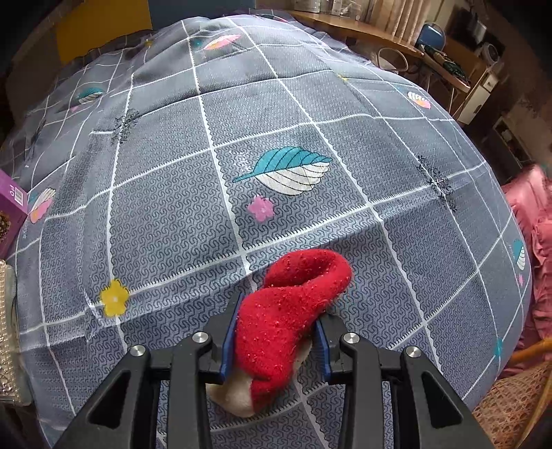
[INFO] camera-to-lone sock at (x=286, y=318) distance: 9 centimeters
[INFO] depth to the surface at (x=265, y=269): 13 centimeters
[INFO] deeper object, the surface at (x=345, y=268) vs the surface at (x=276, y=164): The surface at (x=276, y=164)
[INFO] closer one (the surface at (x=181, y=115), the surface at (x=396, y=342)): The surface at (x=396, y=342)
[INFO] the surface at (x=181, y=115) to the surface at (x=295, y=210) dist: 17 centimeters
[INFO] the surface at (x=110, y=153) z distance from camera: 17 centimeters
[INFO] the surface at (x=295, y=210) depth value: 15 centimeters
